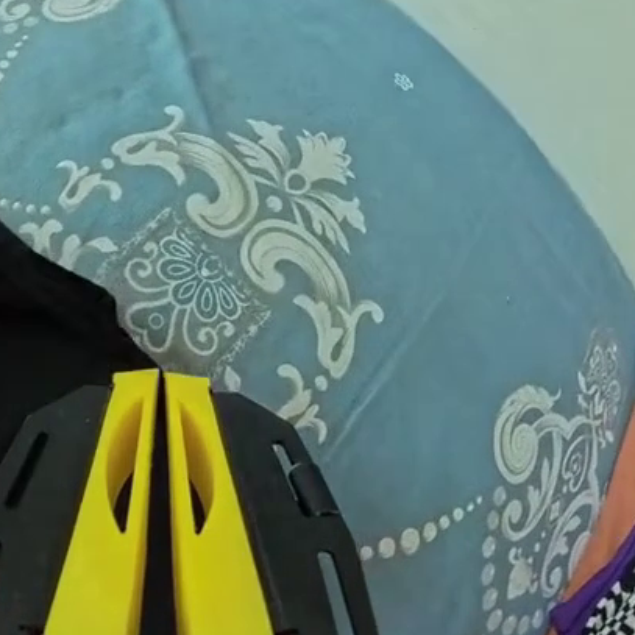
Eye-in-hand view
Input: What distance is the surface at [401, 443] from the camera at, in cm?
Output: I'd estimate 38.2 cm.
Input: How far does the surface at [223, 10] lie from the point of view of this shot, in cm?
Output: Somewhere near 45.9 cm.
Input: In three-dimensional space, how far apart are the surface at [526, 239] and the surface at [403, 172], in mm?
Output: Around 182 mm.
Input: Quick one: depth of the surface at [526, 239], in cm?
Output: Roughly 53.1 cm from the viewpoint.
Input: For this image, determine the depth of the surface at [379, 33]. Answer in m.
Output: Depth: 0.546 m.
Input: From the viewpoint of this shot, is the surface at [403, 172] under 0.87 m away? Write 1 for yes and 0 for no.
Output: 1
